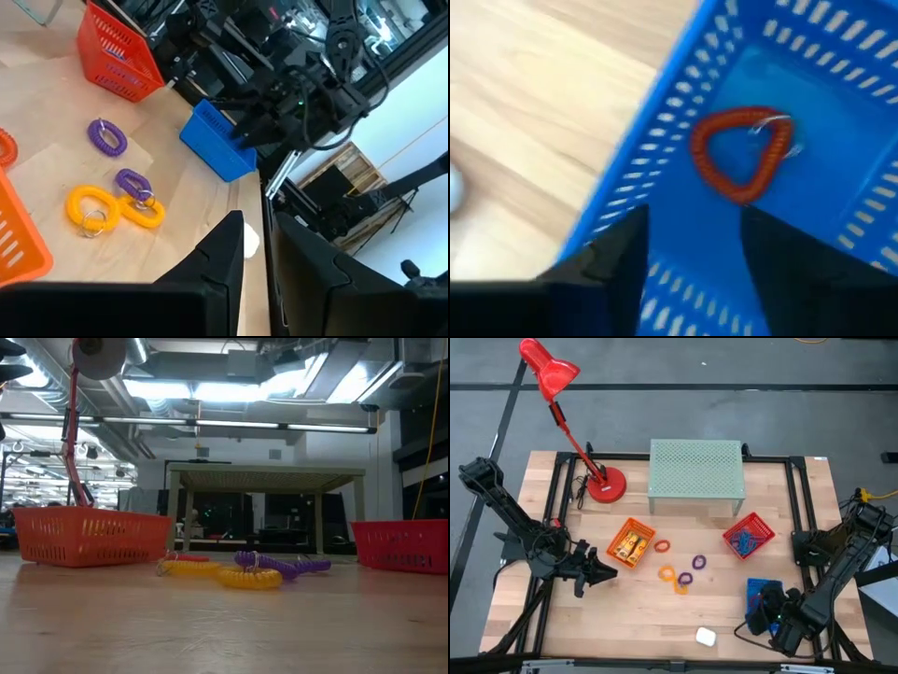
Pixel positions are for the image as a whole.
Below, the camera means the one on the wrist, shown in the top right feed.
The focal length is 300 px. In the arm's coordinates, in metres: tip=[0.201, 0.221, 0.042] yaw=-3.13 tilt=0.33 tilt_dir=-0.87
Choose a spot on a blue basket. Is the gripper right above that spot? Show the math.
Blue basket: pixel (895, 148)
Spot straight below the gripper: (711, 190)
Error right in the picture ≈ 0.089 m
Error up in the picture ≈ 0.023 m
Picture right, in the arm's axes = (cos(yaw), sin(yaw)) = (cos(-3.13), sin(-3.13)) = (-1.000, -0.012)
Picture up, in the arm's axes = (-sin(yaw), cos(yaw)) = (0.012, -1.000)
Move = error right · picture right + error up · picture up = 0.089 · (-1.000, -0.012) + 0.023 · (0.012, -1.000) = (-0.089, -0.024) m
Goal = tip + move = (0.201, 0.221) + (-0.089, -0.024) = (0.112, 0.197) m
Distance to move = √((-0.089)² + (-0.024)²) = 0.092 m
Lined up (within 0.02 m)? 0.092 ≥ 0.02, so no
